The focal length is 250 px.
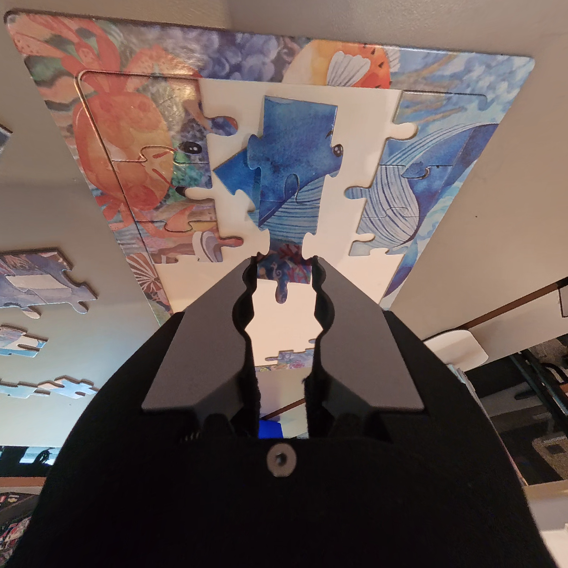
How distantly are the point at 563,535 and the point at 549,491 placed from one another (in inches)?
1.41

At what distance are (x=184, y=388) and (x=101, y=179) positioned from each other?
0.409ft

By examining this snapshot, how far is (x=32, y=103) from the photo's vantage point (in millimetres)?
107

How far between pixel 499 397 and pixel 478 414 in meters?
1.37

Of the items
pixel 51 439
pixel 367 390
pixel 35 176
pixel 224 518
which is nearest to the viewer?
pixel 224 518

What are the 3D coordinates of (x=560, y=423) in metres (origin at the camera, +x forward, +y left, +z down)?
(0.877, -0.960, 0.483)

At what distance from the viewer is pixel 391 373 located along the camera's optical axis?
0.07 m

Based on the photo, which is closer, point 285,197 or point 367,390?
point 367,390

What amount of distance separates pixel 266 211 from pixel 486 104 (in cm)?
12.6

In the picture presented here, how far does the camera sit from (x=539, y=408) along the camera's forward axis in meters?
1.00

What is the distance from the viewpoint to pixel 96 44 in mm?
97

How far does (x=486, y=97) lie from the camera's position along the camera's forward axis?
0.417 ft

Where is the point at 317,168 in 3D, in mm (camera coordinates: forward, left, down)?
(141, -19, -64)

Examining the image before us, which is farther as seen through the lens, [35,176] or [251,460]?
[35,176]

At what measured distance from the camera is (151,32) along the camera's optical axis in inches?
3.80

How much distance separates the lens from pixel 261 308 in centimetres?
22.7

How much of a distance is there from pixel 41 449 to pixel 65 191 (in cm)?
233.9

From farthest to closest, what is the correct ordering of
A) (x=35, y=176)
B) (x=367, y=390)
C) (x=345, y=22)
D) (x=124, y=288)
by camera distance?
(x=124, y=288) → (x=35, y=176) → (x=345, y=22) → (x=367, y=390)

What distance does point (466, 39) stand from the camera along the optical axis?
0.11m

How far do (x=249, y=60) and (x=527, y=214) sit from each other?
0.705 feet

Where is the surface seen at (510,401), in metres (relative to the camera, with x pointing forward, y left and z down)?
(1.020, -0.915, 0.474)

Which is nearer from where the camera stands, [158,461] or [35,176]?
[158,461]

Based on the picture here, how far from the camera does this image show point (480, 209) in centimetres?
17.9
